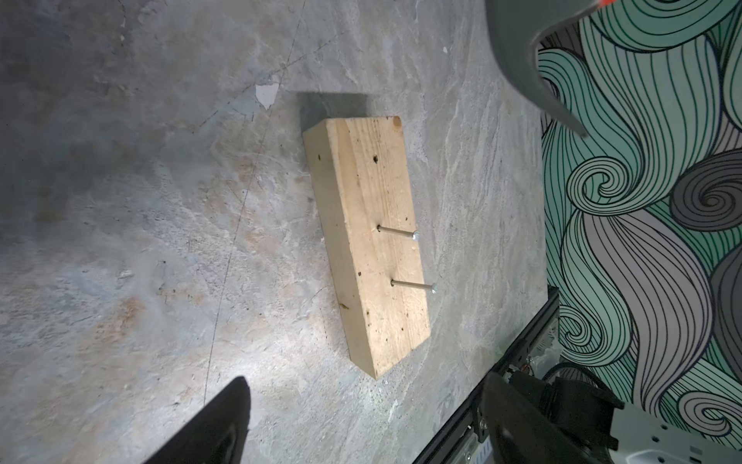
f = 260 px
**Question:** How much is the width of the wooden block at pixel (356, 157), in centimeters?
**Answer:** 7.7cm

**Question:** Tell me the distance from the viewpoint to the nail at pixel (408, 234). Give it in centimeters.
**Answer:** 23.1cm

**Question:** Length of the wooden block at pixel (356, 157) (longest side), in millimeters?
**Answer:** 198mm

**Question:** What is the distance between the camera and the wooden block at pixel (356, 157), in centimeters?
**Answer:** 19.9cm

